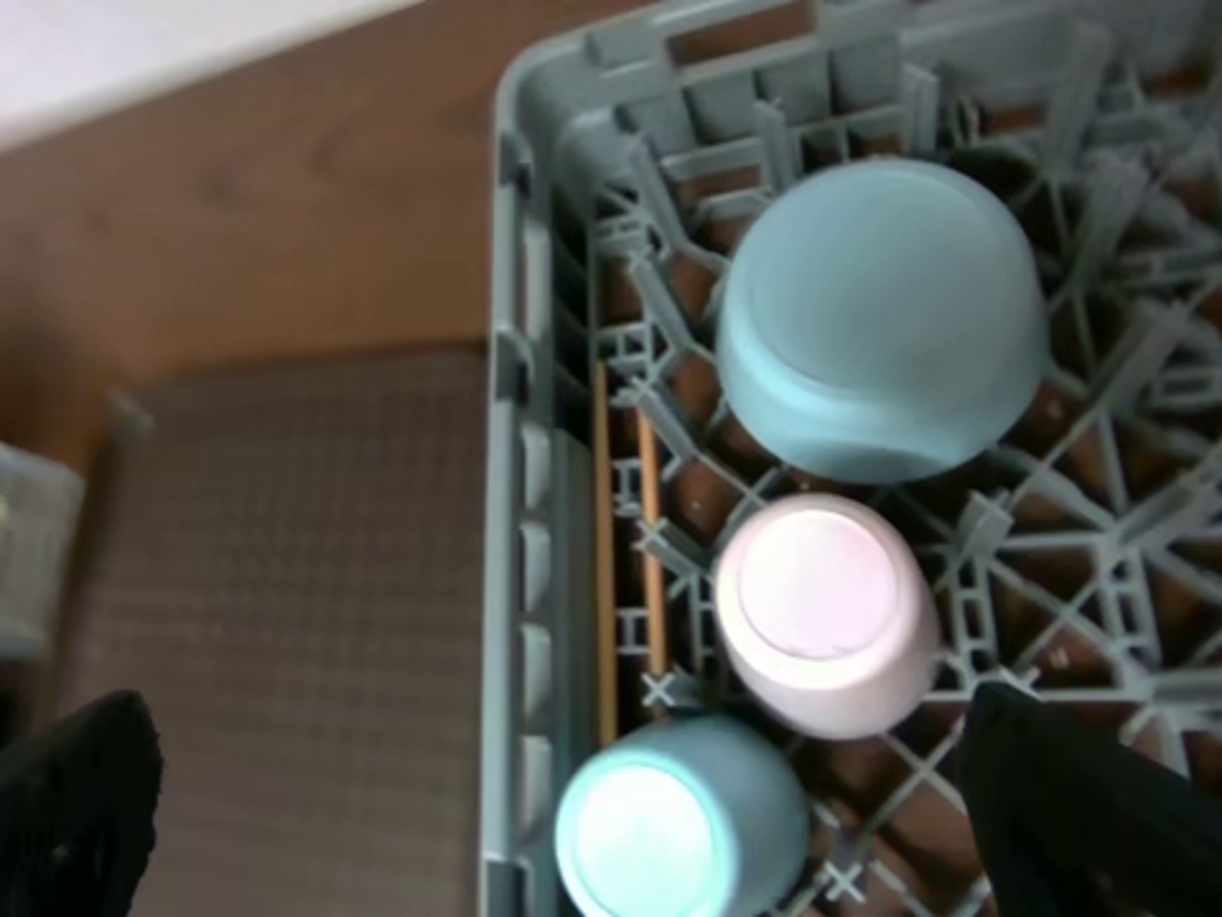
For the upturned bowl at [879, 317], is its width over 5cm? Write 1 for yes and 0 for no.
1
Who's farther from the camera here, the flat brown serving tray at [296, 587] or the upturned bowl at [879, 317]?
flat brown serving tray
